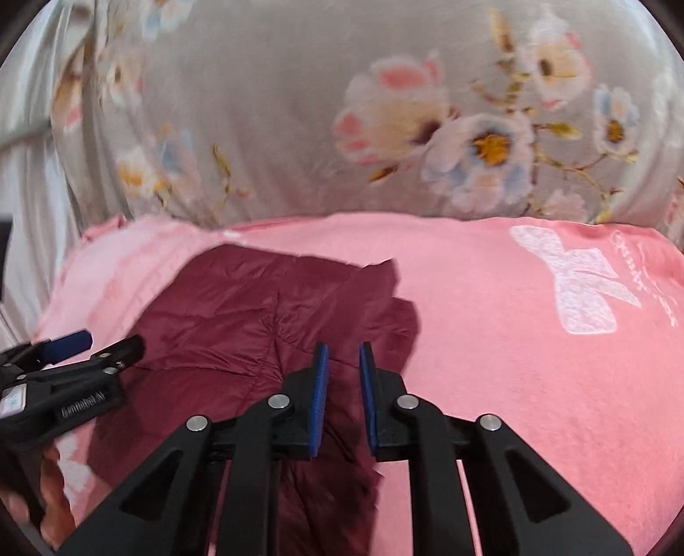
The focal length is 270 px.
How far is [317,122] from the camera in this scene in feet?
1.172

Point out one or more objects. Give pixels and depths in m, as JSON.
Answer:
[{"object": "floral fabric", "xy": [344, 103], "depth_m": 0.332}, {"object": "pink blanket", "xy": [519, 367], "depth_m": 0.211}]

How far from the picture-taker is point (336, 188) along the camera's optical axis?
44.6cm

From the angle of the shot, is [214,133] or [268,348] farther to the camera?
[214,133]

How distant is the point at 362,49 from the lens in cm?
27.1

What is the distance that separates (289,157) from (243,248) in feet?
0.684

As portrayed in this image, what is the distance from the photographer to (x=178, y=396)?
15.2 cm

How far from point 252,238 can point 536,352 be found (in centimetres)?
47.6

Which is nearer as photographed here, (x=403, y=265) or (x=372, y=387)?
(x=372, y=387)

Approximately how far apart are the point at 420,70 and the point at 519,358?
382 mm

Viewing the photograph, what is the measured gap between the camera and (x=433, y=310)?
0.290m

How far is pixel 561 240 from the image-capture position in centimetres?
38.0

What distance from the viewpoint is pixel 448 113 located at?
12.88 inches

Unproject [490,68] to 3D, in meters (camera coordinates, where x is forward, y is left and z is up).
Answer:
(0.262, -0.219, 0.308)

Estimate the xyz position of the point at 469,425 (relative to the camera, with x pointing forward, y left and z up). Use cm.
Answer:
(6.6, -3.8, -4.4)

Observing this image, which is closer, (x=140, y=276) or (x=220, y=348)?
(x=220, y=348)

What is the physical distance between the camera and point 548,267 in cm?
32.7

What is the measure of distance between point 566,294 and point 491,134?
26.8 centimetres
